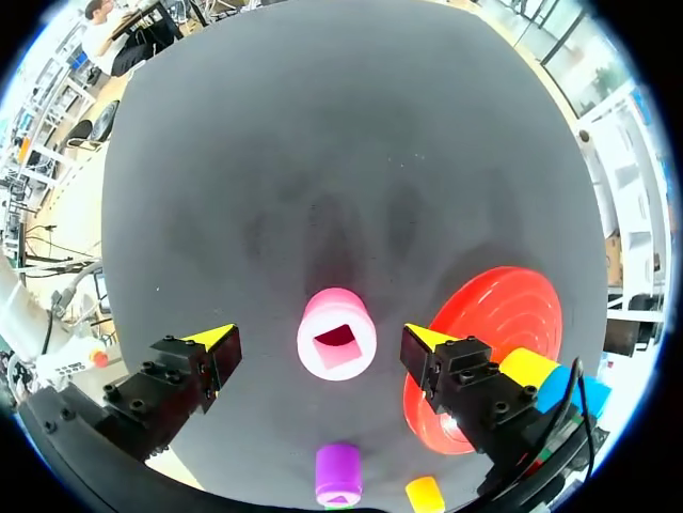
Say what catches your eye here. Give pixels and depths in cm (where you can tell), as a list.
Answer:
- pink cylinder (335, 333): 8.9 cm
- purple cylinder (337, 473)

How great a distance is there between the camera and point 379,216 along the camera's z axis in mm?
142

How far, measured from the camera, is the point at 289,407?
0.435 ft

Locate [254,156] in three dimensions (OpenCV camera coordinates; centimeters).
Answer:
(-5.4, -6.7, 14.8)

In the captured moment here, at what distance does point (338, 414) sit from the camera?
0.131 metres

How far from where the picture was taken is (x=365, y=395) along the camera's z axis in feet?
0.432

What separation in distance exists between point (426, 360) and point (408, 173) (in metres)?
0.120

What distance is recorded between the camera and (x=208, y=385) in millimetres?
66

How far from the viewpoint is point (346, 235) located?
0.141 metres

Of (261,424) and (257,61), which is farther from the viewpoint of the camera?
(257,61)

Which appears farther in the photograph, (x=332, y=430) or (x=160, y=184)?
(x=160, y=184)

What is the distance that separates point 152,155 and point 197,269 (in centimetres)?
13.0

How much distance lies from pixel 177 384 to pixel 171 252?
0.414 feet

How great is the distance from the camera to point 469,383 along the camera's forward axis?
0.050 metres

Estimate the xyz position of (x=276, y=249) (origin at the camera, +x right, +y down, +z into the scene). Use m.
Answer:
(-0.033, 0.000, 0.142)

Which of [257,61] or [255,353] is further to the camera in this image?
[257,61]

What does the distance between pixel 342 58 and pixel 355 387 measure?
0.274 metres

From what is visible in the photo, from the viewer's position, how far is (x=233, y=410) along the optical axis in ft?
0.436
